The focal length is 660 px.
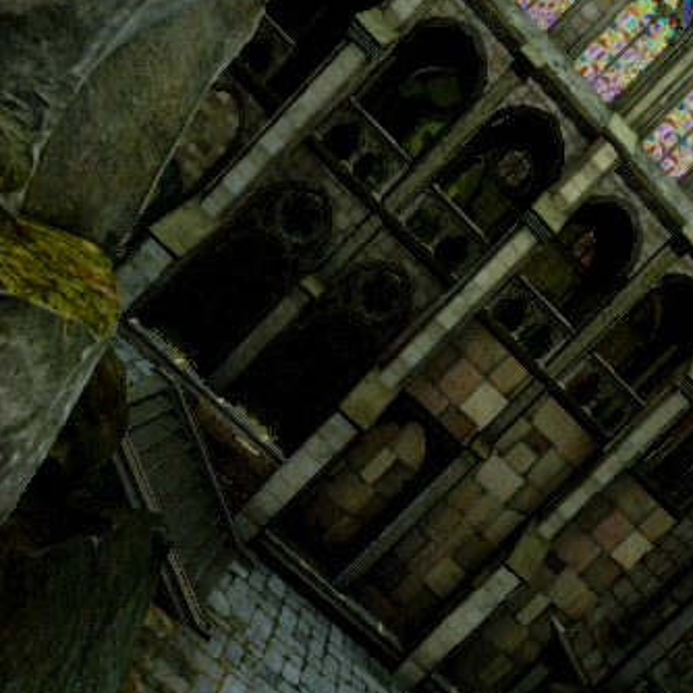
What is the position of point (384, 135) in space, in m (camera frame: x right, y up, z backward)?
(1.10, 5.16, -17.15)

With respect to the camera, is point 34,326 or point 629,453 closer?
point 34,326

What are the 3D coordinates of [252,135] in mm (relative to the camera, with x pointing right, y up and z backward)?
(-2160, 5121, -17638)

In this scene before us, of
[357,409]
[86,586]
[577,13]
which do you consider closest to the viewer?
[86,586]

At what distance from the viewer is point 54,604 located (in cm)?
351

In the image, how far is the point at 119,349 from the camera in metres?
16.4

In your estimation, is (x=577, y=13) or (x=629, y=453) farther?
(x=577, y=13)

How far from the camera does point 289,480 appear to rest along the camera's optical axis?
17092 millimetres

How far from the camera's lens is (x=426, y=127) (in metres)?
33.9

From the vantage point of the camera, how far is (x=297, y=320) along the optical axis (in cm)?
1784

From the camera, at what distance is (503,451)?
1763 centimetres

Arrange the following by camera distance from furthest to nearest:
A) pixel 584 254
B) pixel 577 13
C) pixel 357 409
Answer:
pixel 584 254 → pixel 577 13 → pixel 357 409

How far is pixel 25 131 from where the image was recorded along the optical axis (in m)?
2.15

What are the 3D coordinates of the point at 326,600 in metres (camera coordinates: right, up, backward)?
(-0.45, -6.84, -17.46)

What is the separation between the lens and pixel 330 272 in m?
17.6

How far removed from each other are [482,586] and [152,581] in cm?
1351

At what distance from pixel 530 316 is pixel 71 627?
49.6 feet

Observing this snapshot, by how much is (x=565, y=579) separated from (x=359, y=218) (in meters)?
11.5

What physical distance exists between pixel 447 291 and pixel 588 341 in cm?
405

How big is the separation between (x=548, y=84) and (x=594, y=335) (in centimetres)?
653

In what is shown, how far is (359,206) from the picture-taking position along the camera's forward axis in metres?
17.5

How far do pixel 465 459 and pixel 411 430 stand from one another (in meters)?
1.66
